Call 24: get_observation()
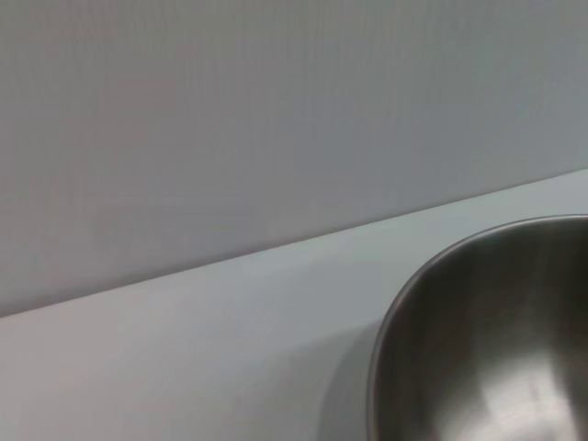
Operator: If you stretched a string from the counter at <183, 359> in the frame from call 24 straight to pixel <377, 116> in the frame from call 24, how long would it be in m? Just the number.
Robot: 0.199
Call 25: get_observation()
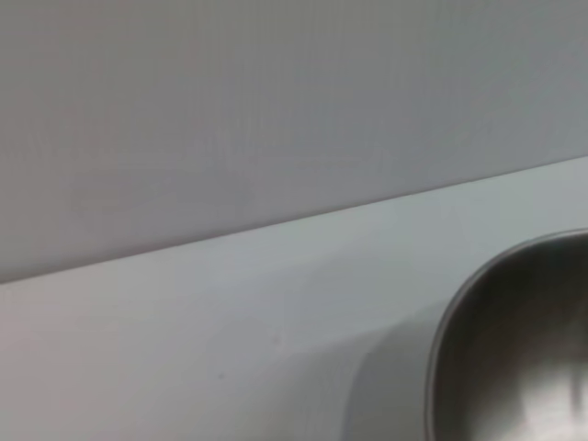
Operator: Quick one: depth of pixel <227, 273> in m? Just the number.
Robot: 0.386
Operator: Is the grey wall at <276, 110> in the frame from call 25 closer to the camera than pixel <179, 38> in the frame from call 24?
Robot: no
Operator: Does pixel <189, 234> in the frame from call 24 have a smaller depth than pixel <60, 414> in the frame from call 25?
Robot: no
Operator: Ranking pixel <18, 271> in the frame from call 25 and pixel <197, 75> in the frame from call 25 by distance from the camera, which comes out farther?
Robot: pixel <18, 271> in the frame from call 25
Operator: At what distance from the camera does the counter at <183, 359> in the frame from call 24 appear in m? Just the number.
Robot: 0.347
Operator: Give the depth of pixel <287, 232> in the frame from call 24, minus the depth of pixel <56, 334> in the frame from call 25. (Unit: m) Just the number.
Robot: 0.065
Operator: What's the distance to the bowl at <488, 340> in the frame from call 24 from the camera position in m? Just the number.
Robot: 0.306
